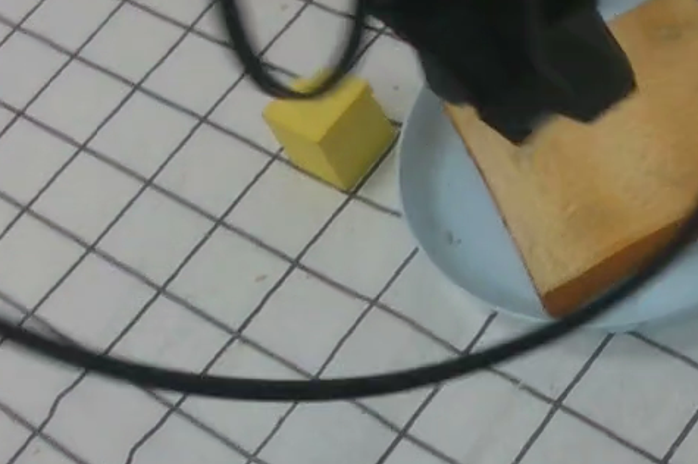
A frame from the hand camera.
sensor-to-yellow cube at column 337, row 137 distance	22 in
